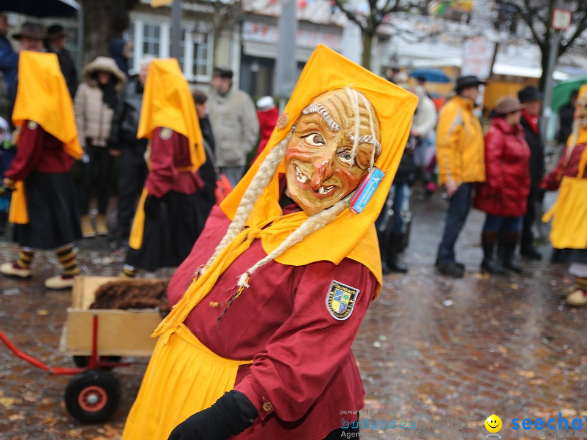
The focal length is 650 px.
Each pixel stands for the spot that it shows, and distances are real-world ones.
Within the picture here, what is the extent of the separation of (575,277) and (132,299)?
5.84 meters

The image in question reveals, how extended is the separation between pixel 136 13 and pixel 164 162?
2465cm

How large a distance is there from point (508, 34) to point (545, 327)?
14.0 m

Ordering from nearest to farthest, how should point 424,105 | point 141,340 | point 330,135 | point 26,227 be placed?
1. point 330,135
2. point 141,340
3. point 26,227
4. point 424,105

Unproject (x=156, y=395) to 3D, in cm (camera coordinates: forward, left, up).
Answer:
(232, 49, -62)

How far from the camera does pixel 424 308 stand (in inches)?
258

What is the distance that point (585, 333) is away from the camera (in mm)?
6139

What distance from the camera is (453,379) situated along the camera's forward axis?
4.92 m

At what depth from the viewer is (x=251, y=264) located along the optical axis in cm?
226

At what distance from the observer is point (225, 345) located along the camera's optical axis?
2224 millimetres

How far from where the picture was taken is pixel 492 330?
6.07 metres

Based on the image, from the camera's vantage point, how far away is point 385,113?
2209mm

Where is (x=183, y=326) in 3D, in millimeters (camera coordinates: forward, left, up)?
(2367, 401, -388)

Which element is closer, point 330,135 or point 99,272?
point 330,135

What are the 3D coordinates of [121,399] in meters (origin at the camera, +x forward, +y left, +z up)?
(4.00, 1.06, -1.10)

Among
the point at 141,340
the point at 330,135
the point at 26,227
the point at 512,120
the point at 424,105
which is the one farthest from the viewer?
the point at 424,105

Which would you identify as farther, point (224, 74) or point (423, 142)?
point (423, 142)

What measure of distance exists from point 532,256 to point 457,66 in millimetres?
13419

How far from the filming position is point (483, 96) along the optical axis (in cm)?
2047

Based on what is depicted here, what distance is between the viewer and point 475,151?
7685mm

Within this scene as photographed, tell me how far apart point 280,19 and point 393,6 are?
2.20m

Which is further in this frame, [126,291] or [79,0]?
[79,0]

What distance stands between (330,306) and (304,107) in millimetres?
716
